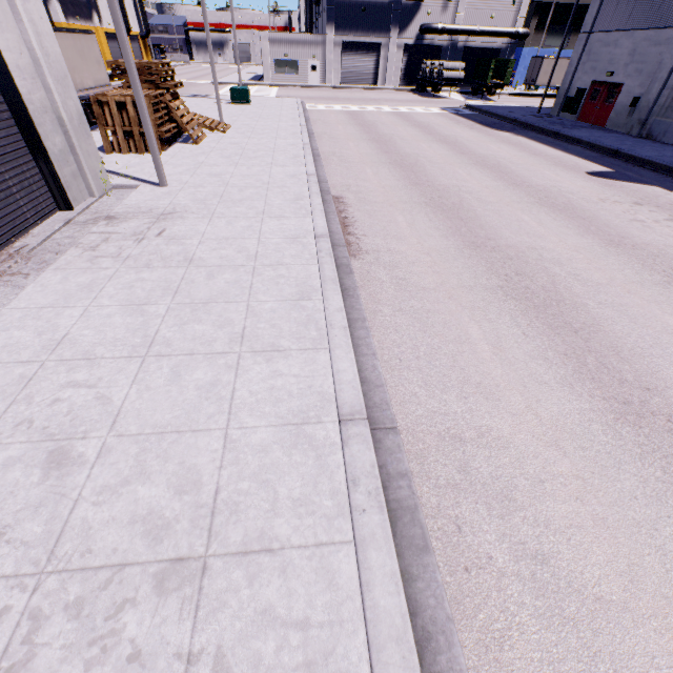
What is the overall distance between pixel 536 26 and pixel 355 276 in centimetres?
7029

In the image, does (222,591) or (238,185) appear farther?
(238,185)

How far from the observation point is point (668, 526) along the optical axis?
335 cm

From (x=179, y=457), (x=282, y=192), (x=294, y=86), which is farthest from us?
(x=294, y=86)

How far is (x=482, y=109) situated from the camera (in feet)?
94.2

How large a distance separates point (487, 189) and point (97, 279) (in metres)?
11.9

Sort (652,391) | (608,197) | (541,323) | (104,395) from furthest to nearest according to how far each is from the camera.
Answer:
1. (608,197)
2. (541,323)
3. (652,391)
4. (104,395)

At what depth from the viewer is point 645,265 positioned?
25.4 feet

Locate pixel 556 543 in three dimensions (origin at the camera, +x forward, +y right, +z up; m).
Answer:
(3.20, 2.10, -1.97)

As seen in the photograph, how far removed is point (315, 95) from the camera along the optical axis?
3569 cm

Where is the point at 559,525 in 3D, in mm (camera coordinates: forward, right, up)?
(3326, 2209, -1866)

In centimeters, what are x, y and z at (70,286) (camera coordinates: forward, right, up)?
(579, -457, 86)

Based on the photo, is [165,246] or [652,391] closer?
[652,391]

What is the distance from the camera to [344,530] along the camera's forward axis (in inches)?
117

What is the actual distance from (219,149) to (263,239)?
9.09 m

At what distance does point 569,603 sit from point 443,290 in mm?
4900

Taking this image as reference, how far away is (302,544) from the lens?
288 cm

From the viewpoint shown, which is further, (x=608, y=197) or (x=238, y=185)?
(x=608, y=197)

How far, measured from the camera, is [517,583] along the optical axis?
2945 millimetres

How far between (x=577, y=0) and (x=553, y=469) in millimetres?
34652

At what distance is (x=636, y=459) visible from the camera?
392 centimetres

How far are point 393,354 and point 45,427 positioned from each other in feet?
14.3

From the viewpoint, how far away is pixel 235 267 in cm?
648
